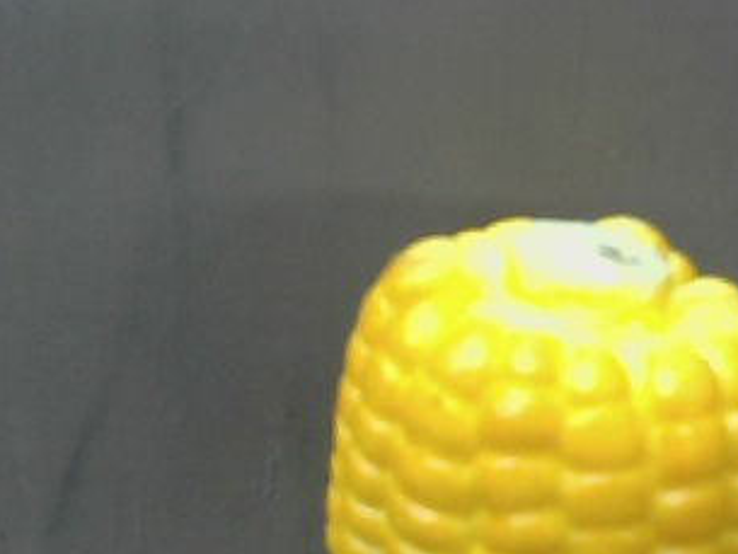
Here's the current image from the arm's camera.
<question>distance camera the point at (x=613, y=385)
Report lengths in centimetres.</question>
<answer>10.3 centimetres</answer>
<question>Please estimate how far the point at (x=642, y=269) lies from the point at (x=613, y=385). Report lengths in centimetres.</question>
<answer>1.5 centimetres</answer>
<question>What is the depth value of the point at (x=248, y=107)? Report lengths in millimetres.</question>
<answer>144 millimetres</answer>
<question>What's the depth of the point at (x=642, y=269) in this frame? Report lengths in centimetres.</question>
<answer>11.1 centimetres</answer>
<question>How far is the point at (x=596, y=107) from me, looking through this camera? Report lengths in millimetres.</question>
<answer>136 millimetres</answer>
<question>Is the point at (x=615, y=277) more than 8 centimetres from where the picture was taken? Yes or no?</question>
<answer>yes</answer>
